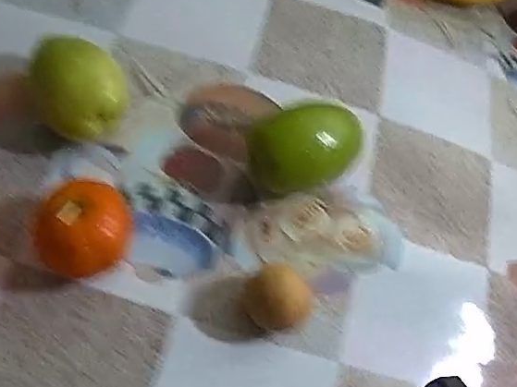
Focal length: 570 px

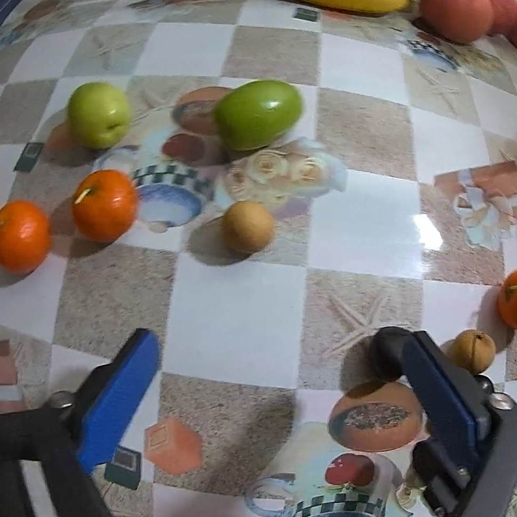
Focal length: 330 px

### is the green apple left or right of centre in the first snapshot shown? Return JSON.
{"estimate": "left"}

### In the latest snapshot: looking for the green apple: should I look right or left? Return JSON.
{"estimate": "left"}

